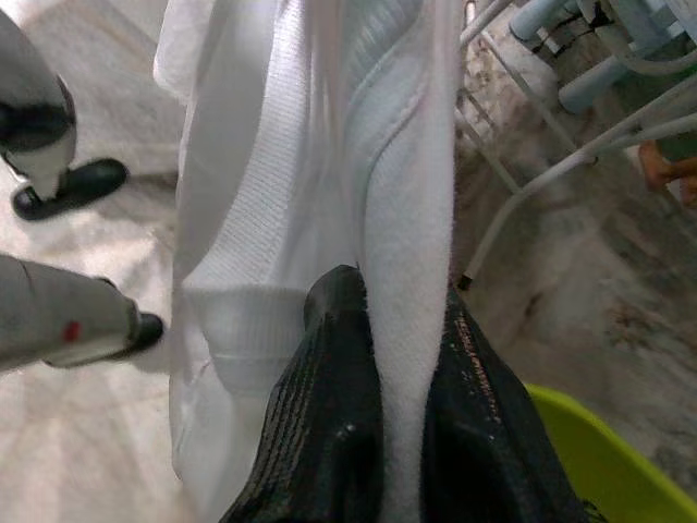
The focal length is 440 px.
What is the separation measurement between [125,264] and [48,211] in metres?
0.157

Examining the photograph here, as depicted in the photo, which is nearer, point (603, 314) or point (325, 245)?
point (325, 245)

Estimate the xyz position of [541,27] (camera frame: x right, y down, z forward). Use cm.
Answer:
(53.1, -62.1, 120.2)

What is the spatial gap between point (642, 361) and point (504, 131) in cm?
69.7

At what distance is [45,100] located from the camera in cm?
47.5

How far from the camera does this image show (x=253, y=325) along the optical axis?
0.102 m

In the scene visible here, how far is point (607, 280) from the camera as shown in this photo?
1.154 meters

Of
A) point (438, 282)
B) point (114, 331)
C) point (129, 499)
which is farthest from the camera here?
point (129, 499)

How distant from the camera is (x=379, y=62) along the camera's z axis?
6.4 cm

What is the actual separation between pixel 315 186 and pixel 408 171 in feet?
0.144

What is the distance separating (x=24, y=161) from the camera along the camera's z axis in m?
0.517

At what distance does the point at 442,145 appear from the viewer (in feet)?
0.203

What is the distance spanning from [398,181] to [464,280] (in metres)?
0.965

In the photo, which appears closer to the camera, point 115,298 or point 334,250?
point 334,250

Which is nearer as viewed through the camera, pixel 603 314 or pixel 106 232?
pixel 106 232

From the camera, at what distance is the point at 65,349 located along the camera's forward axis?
0.392 meters

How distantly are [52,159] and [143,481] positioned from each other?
0.561 m

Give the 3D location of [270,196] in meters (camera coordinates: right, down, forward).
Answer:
(-0.018, -0.014, 0.105)

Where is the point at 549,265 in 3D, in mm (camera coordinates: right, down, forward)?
(506, 25, 1104)

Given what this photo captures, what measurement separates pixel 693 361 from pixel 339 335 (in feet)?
4.940

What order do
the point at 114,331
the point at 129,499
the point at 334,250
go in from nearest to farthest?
the point at 334,250 → the point at 114,331 → the point at 129,499

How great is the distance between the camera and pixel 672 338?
119.3 cm

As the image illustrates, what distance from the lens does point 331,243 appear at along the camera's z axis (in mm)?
97
